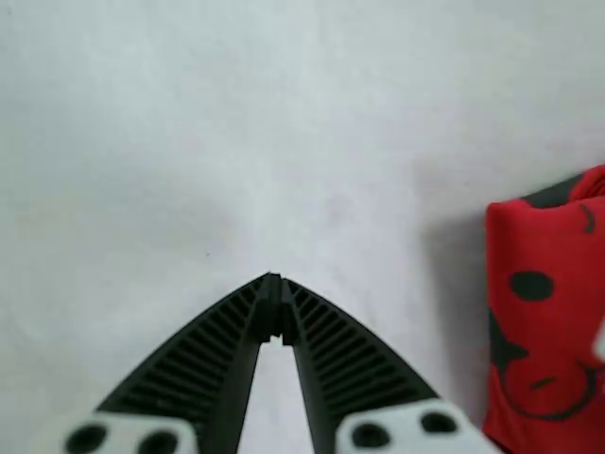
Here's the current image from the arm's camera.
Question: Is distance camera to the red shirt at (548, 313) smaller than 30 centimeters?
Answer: Yes

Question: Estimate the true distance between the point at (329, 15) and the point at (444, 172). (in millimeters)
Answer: Around 63 millimeters, point to point.

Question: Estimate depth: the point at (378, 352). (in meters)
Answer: 0.093 meters.

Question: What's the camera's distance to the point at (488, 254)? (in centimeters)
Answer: 14.1 centimeters, roughly.

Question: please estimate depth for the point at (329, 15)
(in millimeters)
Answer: Close to 134 millimeters.

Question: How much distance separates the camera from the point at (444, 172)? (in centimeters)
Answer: Estimated at 14.4 centimeters.

